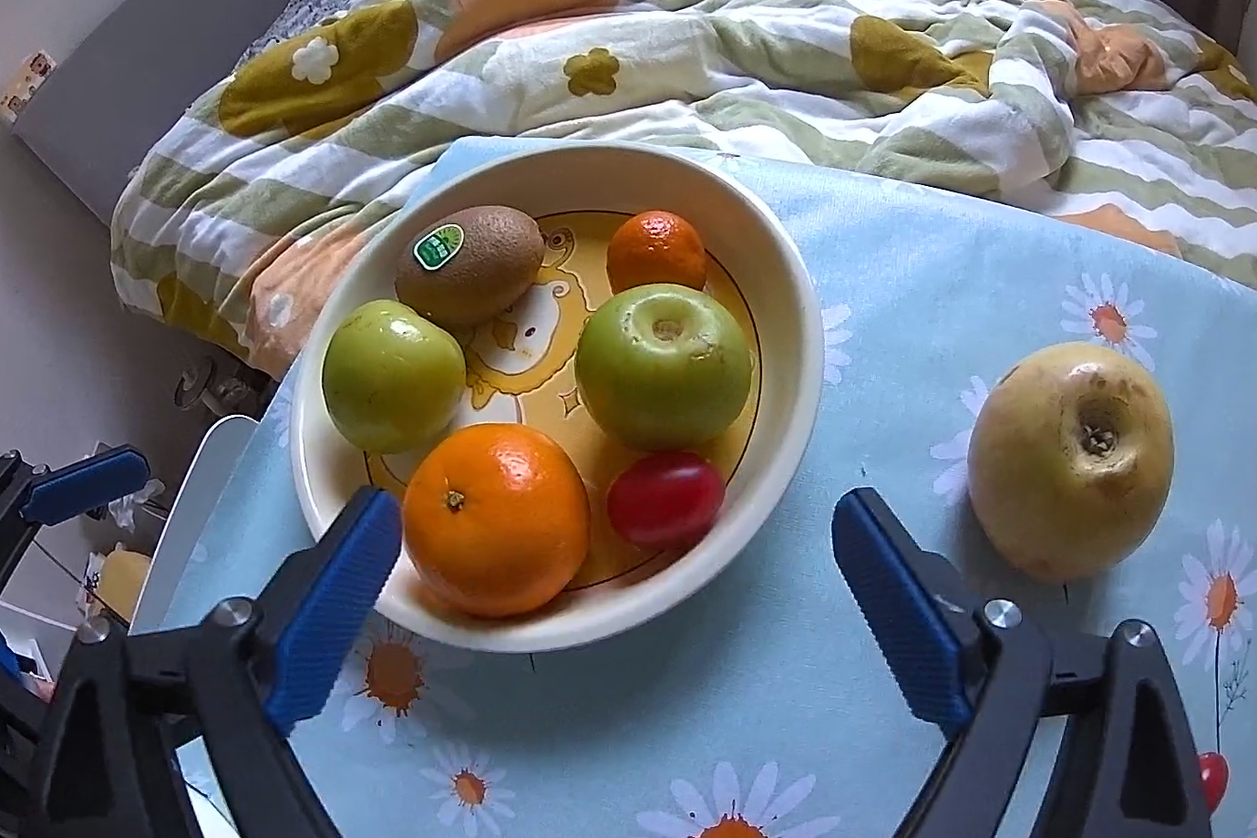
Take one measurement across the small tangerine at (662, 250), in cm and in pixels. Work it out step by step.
Real size ≈ 3.4 cm
Endpoints: (607, 252), (705, 249)
Size in pixels = √((705 - 607)² + (252 - 249)²) = 98 px
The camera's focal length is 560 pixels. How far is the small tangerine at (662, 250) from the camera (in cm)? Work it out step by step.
Distance = focal length × real size / size in pixels = 560 × 3.4 / 98 = 19.4 cm
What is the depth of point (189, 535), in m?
0.192
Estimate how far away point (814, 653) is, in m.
0.145
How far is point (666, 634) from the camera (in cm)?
15.9
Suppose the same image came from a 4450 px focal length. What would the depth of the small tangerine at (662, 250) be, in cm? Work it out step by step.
Distance = focal length × real size / size in pixels = 4450 × 3.4 / 98 = 154.4 cm
